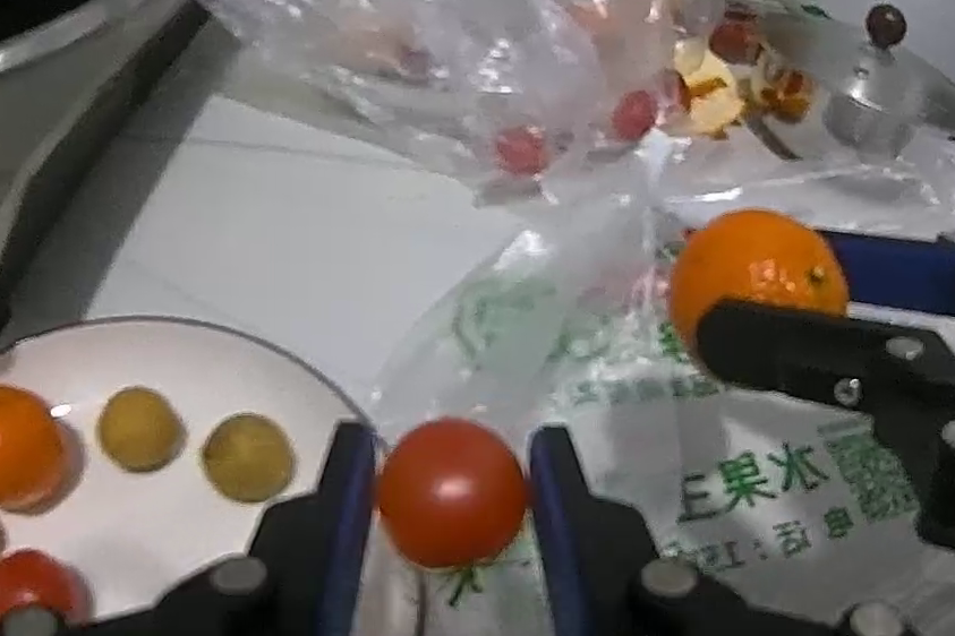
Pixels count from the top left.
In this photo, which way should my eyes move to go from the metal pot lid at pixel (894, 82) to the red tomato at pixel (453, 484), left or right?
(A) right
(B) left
B
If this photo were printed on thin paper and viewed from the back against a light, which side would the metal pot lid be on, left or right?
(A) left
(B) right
A
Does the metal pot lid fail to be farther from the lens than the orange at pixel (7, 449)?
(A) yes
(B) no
B
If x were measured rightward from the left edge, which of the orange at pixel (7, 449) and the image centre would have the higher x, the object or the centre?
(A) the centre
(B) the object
A
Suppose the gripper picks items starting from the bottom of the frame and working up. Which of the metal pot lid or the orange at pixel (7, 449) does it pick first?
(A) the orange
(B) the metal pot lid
A
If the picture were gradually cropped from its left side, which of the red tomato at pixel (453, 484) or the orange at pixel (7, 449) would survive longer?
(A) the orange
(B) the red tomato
B
